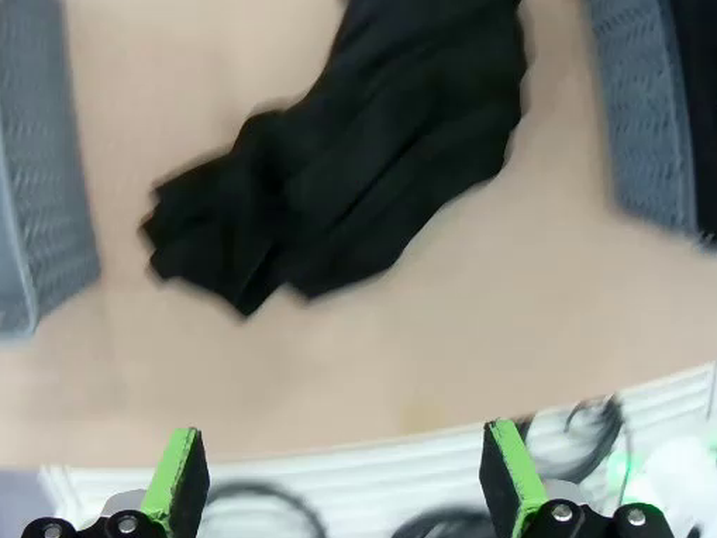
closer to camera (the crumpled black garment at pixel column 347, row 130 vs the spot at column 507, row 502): The spot at column 507, row 502
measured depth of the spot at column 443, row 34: 310 millimetres
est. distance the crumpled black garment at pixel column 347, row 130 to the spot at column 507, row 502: 271 millimetres
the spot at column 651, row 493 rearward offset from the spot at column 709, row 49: 350 millimetres
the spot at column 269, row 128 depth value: 336 millimetres
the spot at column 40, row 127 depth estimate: 311 millimetres
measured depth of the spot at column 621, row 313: 429 millimetres
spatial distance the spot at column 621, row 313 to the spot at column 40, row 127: 510 millimetres
